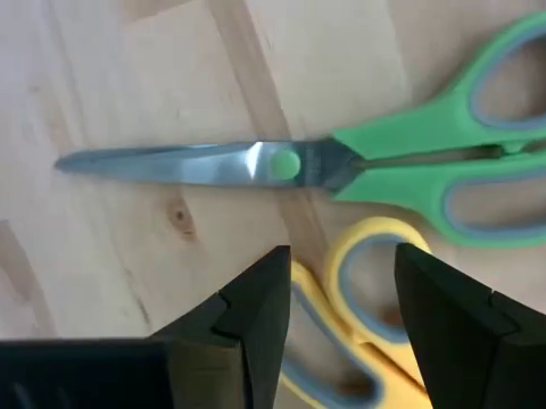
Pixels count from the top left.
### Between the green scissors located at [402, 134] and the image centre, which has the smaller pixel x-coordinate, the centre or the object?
the centre

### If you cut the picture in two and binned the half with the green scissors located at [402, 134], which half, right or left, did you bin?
right

